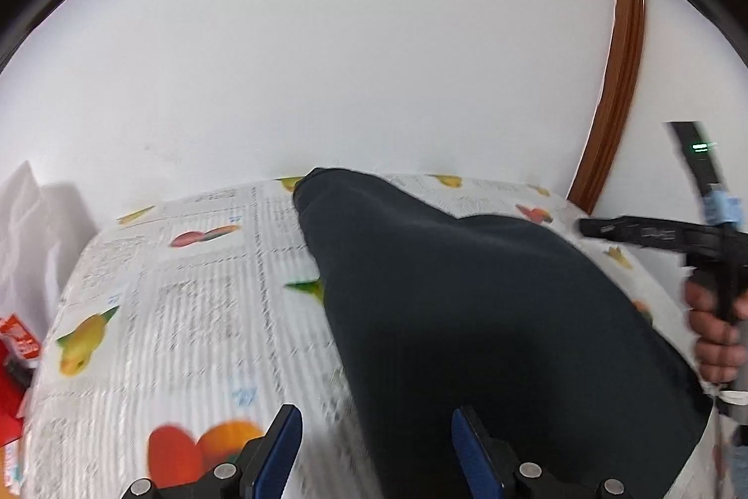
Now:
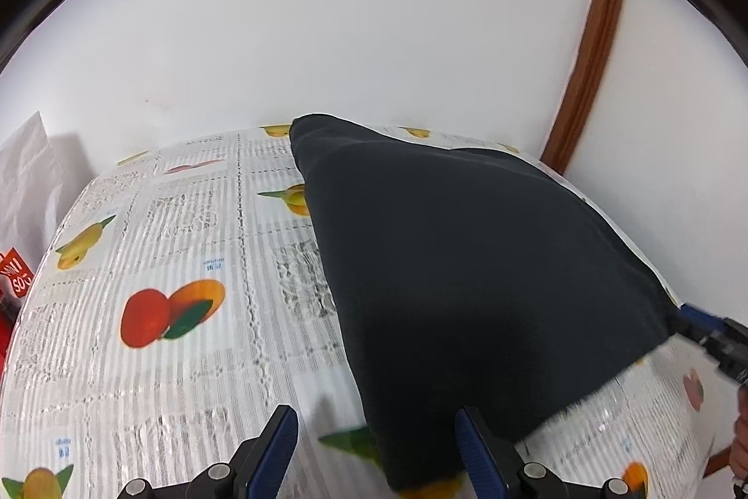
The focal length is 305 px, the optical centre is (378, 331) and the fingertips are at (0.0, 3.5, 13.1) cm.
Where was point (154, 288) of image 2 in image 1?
[178, 425]
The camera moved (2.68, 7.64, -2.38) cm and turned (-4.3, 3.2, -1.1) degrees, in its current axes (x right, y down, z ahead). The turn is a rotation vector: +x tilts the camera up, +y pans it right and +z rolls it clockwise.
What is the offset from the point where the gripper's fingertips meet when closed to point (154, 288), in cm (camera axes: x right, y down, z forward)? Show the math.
In image 1: (178, 425)
Lens distortion: too large to triangulate
Depth by eye ≈ 17.7 cm
Right of the camera ≈ -16.3 cm
Down from the camera ≈ -3.1 cm
From the fingertips = (right, down, depth) - fingertips = (-16.3, -3.1, 17.7) - (0.0, 3.5, 13.1) = (-16.3, -6.6, 4.6) cm
Between the fingers? no
